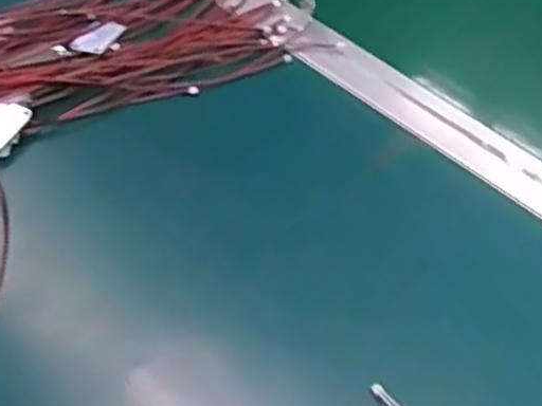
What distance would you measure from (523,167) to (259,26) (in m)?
0.210

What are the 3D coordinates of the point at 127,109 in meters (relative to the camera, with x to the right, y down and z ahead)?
(-0.091, -0.060, 0.503)

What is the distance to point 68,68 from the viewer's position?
0.512 m

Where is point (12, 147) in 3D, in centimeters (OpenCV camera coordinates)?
(-15.4, -3.4, 48.0)

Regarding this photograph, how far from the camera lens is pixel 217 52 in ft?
1.750

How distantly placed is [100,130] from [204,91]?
7.3cm

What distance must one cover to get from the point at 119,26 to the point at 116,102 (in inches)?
2.71

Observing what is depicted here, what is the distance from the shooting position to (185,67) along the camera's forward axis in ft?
1.721

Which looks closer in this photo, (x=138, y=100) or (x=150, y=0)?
(x=138, y=100)

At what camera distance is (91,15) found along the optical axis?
550 millimetres

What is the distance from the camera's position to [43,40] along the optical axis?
0.530m

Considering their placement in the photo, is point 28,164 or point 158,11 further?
point 158,11

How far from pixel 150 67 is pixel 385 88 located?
15.8 cm

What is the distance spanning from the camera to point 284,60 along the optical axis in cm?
52.5

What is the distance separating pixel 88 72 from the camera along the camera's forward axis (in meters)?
0.512

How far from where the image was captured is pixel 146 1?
567 mm

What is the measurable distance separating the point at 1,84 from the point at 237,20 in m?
0.165

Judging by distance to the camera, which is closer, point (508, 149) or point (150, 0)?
point (508, 149)

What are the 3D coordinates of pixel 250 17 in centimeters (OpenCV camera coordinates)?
(-1.5, -13.4, 55.9)

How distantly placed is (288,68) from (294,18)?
55mm

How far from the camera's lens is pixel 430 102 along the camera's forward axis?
517mm
